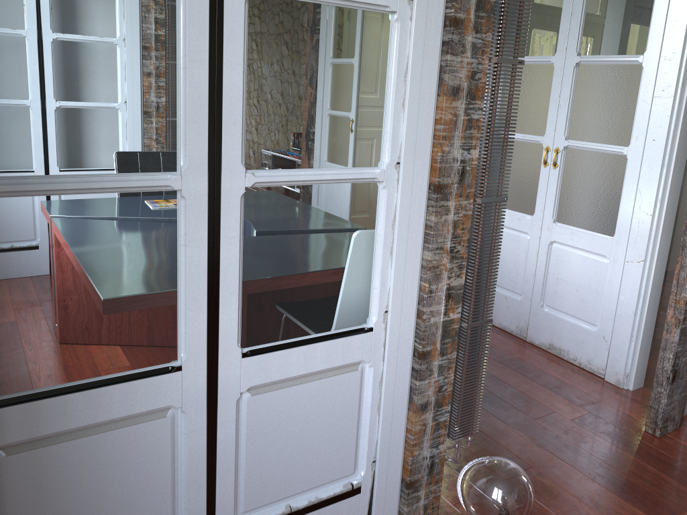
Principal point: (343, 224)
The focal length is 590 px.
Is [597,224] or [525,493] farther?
[597,224]

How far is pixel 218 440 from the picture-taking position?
4.89 feet

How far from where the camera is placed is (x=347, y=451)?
176cm

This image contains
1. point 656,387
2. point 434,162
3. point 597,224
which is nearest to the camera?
point 434,162

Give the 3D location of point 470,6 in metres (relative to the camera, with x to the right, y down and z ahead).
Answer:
(0.34, -0.58, 1.59)

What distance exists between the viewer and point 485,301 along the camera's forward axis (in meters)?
1.85

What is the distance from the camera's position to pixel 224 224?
1.37m

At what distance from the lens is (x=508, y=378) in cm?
301

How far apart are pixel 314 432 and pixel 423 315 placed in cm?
45

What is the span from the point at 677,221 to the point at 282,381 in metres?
4.62

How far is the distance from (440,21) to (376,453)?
126 centimetres

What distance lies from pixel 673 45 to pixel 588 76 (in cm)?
45

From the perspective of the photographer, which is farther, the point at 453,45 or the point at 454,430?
the point at 454,430

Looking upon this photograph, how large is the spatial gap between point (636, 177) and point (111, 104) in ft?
8.15

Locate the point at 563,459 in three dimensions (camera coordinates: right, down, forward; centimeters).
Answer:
(88, 93, 236)

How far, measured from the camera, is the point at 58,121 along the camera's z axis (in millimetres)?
1151

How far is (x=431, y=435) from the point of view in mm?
1889

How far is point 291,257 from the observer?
59.3 inches

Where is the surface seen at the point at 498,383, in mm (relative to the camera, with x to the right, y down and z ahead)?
(769, 790, 2953)

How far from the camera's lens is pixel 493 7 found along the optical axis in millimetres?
1632

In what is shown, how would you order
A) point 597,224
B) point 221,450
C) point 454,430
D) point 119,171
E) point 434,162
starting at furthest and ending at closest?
point 597,224, point 454,430, point 434,162, point 221,450, point 119,171

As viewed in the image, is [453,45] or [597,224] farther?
[597,224]

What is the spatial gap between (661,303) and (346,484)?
3.41 meters
